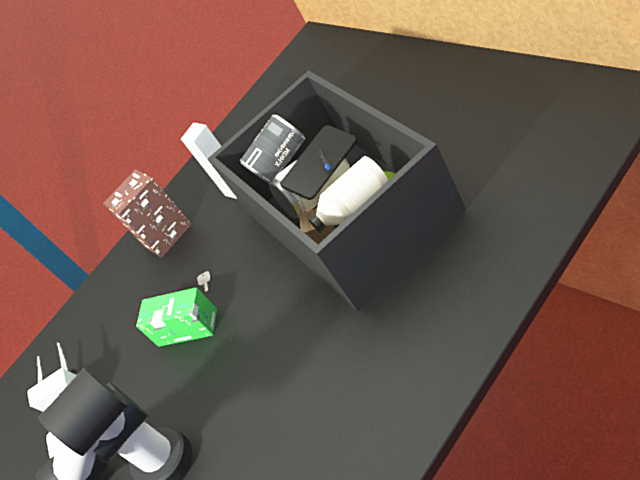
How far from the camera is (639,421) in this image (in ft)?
6.379

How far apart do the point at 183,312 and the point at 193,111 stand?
7.519ft

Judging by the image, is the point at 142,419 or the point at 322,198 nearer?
the point at 142,419

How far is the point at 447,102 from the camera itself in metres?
1.578

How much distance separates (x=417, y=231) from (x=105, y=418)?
23.09 inches

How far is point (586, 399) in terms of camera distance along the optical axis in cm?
203.2

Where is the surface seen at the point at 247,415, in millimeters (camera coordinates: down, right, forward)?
(290, -120, 1324)

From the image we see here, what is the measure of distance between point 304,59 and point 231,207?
0.439 m

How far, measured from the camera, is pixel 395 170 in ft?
4.979

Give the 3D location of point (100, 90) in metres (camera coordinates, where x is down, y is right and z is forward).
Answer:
(-0.756, -1.110, 4.053)

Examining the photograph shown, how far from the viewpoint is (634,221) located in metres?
1.800

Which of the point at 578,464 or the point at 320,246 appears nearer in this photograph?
the point at 320,246

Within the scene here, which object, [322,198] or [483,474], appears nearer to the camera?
[322,198]

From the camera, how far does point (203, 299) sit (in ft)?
4.797

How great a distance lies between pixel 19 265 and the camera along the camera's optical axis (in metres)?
3.428

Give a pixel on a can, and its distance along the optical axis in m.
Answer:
(272, 149), 1.452 m

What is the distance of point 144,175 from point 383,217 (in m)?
0.553

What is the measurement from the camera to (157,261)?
5.435 feet
